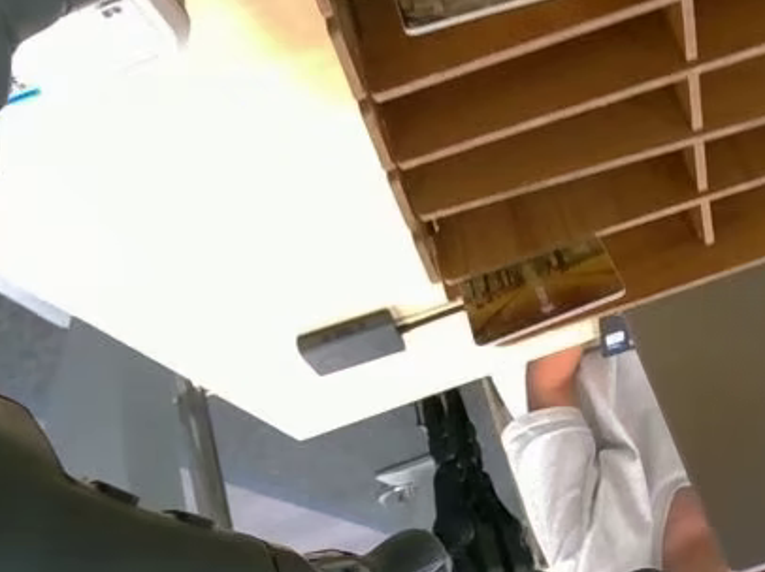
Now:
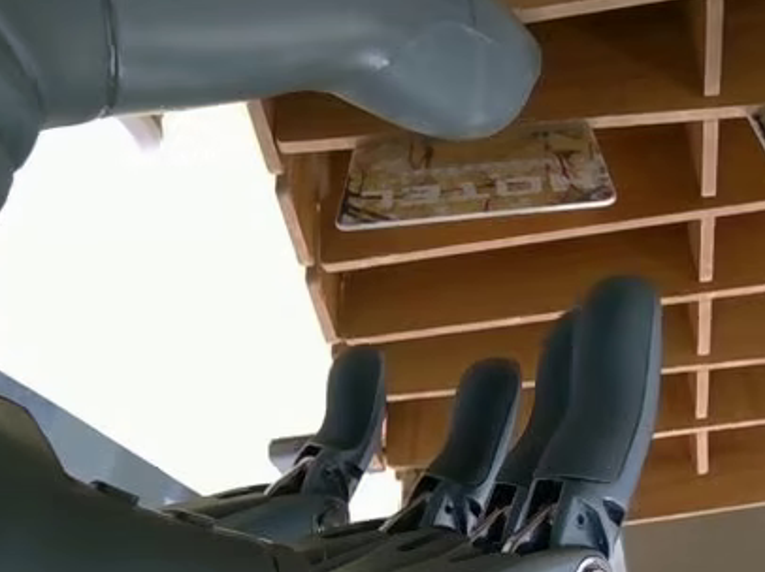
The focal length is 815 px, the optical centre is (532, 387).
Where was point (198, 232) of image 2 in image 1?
[218, 125]
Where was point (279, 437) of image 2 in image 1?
[308, 332]
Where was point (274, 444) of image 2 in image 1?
[301, 340]
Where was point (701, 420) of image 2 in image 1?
[703, 191]
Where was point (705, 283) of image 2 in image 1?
[692, 60]
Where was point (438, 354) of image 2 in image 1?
[475, 166]
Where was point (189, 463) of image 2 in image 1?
[227, 371]
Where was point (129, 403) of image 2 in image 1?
[169, 314]
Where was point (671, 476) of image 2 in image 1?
[683, 252]
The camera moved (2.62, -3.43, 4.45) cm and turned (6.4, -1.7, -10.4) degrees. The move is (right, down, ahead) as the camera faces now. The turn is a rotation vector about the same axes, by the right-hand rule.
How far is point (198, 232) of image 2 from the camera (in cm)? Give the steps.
In image 1: (218, 125)
Lens distortion: small
Without the rotation = (218, 125) rotated by (-6.4, 1.7, 10.4) degrees = (297, 177)
Shift in x = 297 - 198 = 99 px
Pixels from centre = 297 - 532 = -235 px
Depth = (focal length * move right - pixels from centre * move ahead) / shift = (815 * 2.62 - (-235) * 4.45) / 99 = (2135.3 - (-1045.75)) / 99 = 3181.05 / 99 = 32.1 cm
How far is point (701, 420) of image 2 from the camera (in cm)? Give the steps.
In image 1: (703, 191)
Lens distortion: small
Without the rotation = (703, 191) rotated by (-6.4, 1.7, 10.4) degrees = (749, 319)
Shift in y = 319 - 420 = -101 px
Pixels from centre = 319 - 387 = -68 px
Depth = (focal length * move down - pixels from centre * move ahead) / shift = (815 * (-3.43) - (-68) * 4.45) / (-101) = (-2795.45 - (-302.6)) / (-101) = -2492.85 / (-101) = 24.7 cm
